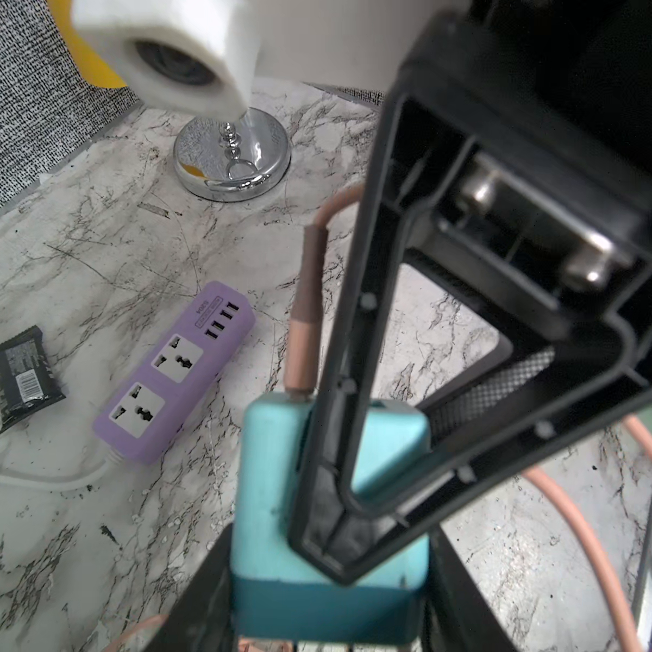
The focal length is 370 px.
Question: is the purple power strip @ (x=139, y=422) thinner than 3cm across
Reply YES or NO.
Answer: NO

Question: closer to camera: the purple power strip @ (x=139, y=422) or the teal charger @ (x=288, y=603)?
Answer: teal charger

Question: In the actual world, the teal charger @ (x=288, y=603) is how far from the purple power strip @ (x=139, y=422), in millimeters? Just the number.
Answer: 251

